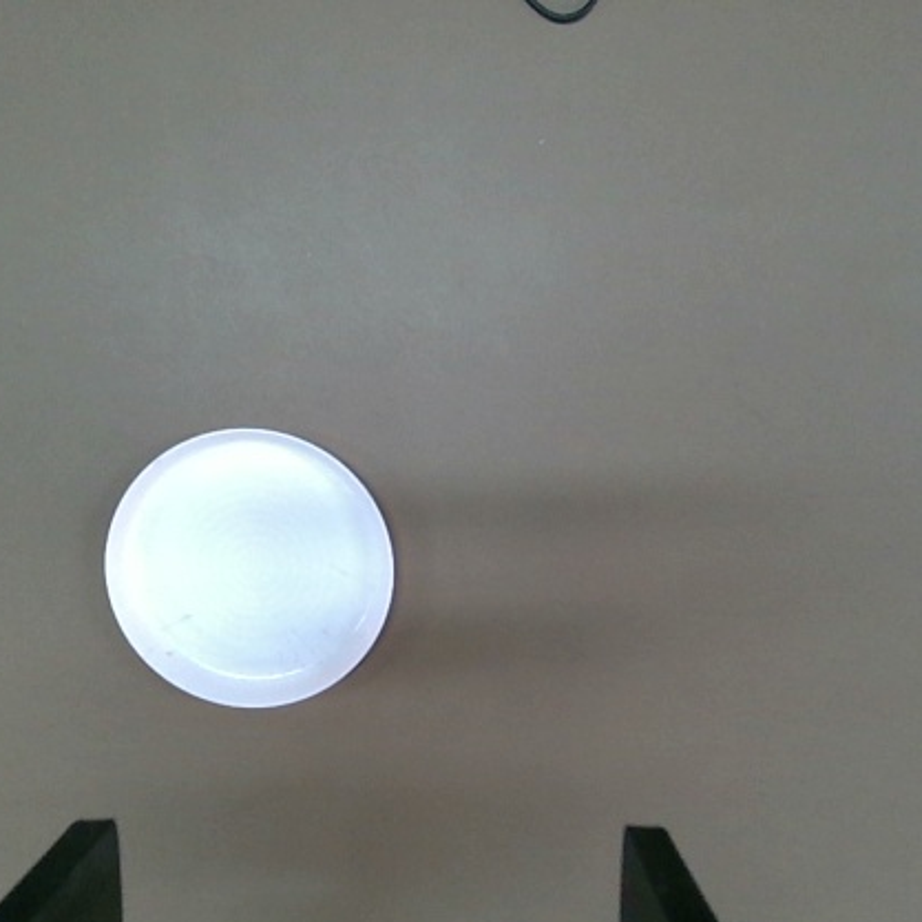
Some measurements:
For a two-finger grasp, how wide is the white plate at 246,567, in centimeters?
Something like 18.6 centimeters.
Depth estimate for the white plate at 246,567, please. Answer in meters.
Roughly 0.564 meters.
